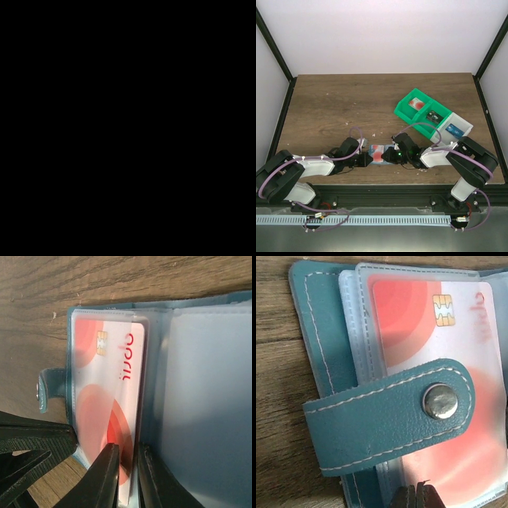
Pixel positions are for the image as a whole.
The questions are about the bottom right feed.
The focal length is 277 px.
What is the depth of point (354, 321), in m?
0.084
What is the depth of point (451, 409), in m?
0.073
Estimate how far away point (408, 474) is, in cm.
9.3
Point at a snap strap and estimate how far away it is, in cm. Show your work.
Position in the image: (391, 413)
Opposite edges: (313, 443), (474, 390)
Size in pixels = √((474 − 313)² + (443 − 390)²) = 169 px
Physical size ≈ 4.6 cm
Distance = focal length × physical size ÷ size in pixels = 277 × 4.6 ÷ 169 = 7.5 cm
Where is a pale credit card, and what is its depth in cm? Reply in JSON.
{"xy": [418, 309], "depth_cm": 9.4}
